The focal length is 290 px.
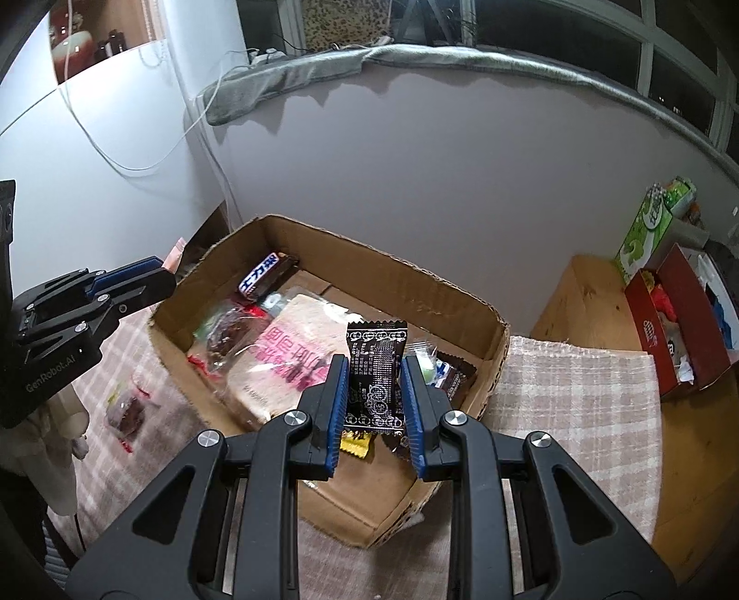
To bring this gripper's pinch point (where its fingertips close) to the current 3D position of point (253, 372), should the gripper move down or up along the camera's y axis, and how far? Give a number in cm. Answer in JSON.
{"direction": "down", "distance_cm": 2.2}

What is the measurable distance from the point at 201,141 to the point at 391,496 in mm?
800

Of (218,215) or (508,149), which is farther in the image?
(218,215)

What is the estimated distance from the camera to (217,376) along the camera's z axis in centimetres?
20.5

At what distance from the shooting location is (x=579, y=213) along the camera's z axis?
51.4cm

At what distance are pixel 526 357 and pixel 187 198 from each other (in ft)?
2.473

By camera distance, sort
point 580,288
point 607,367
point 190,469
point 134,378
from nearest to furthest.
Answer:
1. point 190,469
2. point 607,367
3. point 134,378
4. point 580,288

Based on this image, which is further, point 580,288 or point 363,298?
point 580,288

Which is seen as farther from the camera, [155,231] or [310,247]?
[155,231]

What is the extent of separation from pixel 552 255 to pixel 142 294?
78.7 centimetres

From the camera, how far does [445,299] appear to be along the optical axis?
0.660 feet

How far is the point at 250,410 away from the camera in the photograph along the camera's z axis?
0.170m

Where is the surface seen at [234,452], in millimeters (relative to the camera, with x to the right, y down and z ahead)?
(-39, 46, 65)

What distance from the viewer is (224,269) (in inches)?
10.39

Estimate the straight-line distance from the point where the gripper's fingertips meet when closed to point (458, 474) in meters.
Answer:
0.072

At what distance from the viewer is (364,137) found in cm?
51.9

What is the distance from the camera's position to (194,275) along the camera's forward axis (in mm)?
237

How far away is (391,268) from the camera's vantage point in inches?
8.60

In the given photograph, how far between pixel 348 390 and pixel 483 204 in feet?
1.906

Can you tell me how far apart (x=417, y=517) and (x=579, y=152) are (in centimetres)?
64.1

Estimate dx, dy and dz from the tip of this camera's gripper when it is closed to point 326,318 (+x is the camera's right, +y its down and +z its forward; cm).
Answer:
(-3.5, -1.6, 8.5)

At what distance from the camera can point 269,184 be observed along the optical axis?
65.4 centimetres

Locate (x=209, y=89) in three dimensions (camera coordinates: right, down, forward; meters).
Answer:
(-0.373, -0.469, 0.458)

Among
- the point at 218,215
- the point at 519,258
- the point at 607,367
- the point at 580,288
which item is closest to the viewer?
the point at 607,367

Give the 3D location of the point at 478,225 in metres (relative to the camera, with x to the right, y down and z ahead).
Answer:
(0.251, -0.154, 0.620)

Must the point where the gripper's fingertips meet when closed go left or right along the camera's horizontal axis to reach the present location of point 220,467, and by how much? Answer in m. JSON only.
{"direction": "left", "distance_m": 0.041}

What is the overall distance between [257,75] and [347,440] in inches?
25.47
